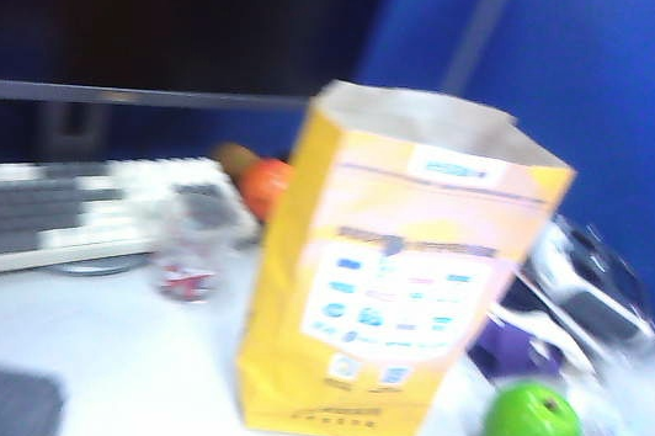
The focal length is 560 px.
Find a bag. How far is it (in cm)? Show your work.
Location: (399, 286)
Edges: (267, 231), (487, 309)
Size in pixels = sqrt((487 - 267)**2 + (309 - 231)**2) = 233 px
True size ~ 16.7 cm
Distance = focal length * true size / size in pixels = 560 * 16.7 / 233 = 40.1 cm
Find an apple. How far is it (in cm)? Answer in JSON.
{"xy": [533, 426], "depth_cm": 46.9}
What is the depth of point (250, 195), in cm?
67.8
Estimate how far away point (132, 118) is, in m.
0.69
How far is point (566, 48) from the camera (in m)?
0.78
